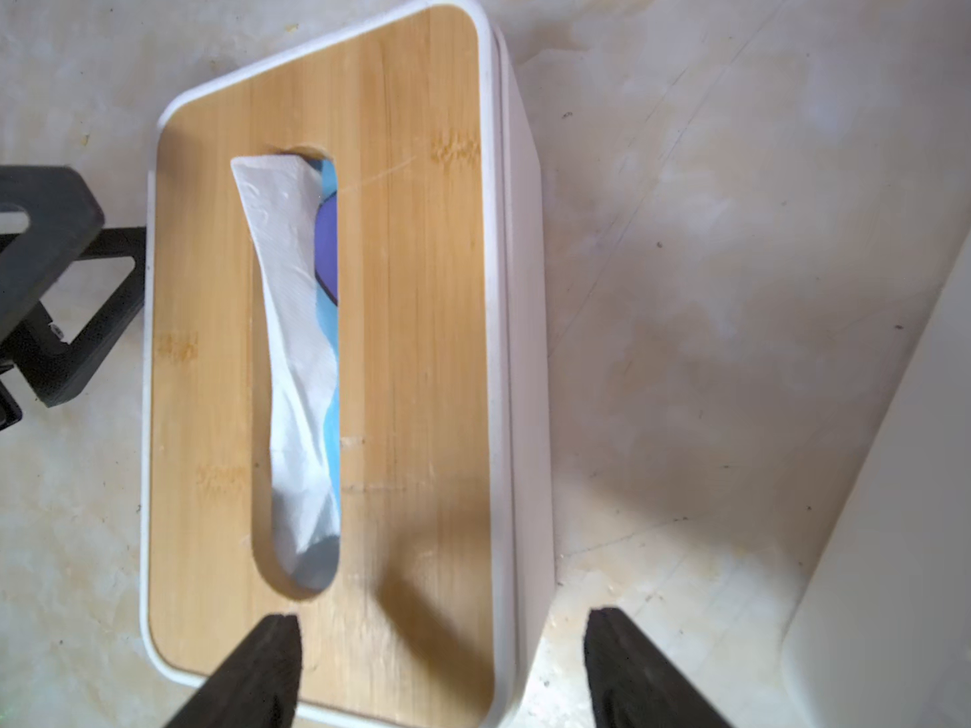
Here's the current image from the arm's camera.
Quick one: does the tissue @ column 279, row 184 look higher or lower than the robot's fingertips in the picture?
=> higher
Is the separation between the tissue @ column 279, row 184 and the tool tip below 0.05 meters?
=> no
